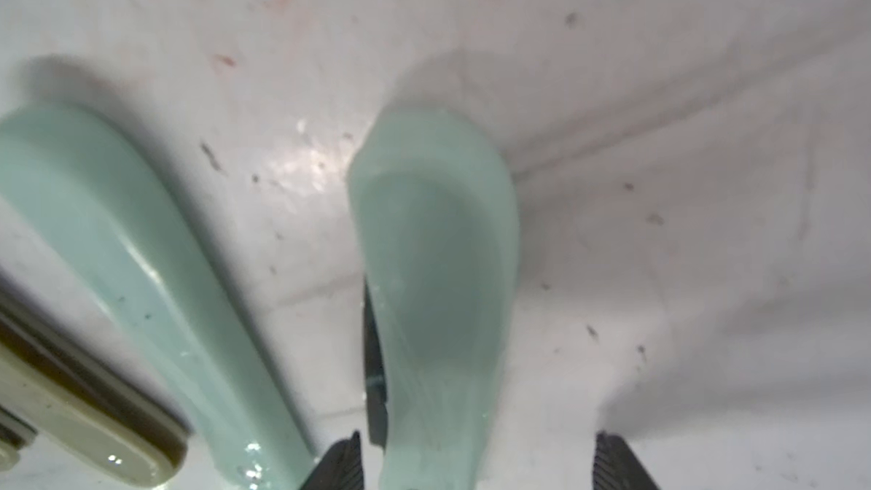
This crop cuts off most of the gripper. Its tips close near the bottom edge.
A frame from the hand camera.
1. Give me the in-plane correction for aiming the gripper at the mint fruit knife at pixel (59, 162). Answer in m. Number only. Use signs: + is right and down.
[-0.060, -0.060]
